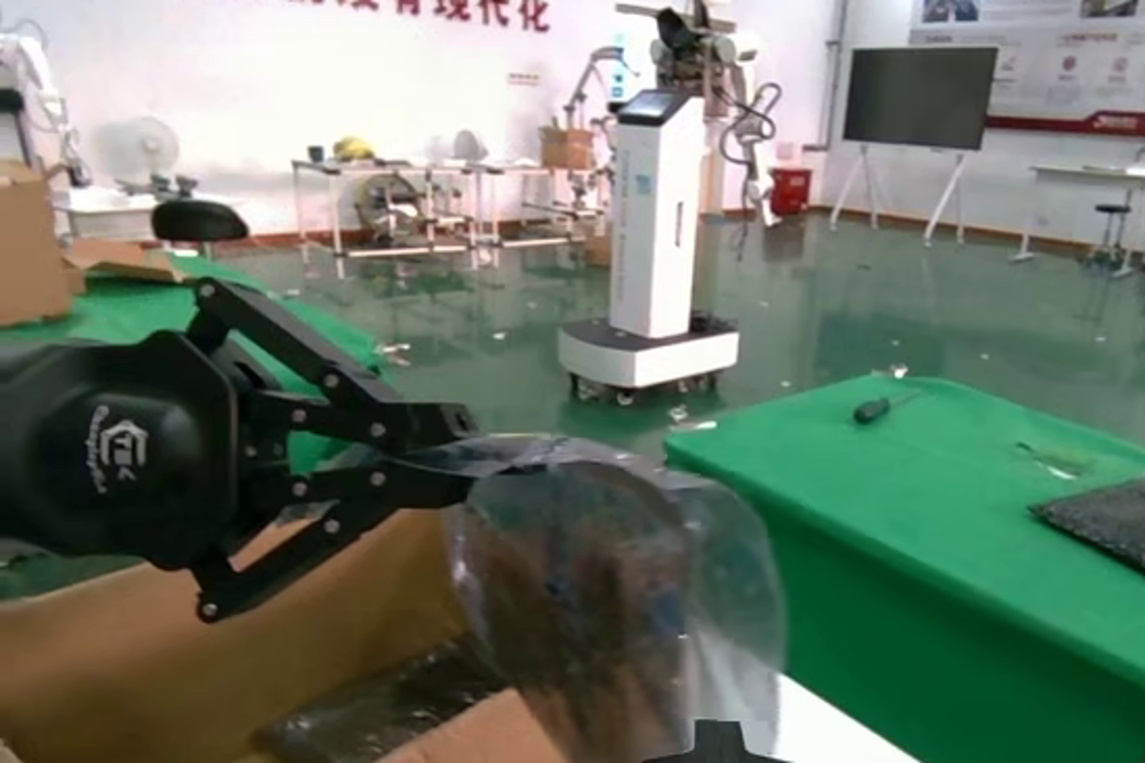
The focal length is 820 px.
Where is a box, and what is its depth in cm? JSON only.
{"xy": [34, 290], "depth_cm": 143.8}
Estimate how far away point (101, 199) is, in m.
3.820
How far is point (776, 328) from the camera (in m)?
4.528
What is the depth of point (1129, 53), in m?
6.011
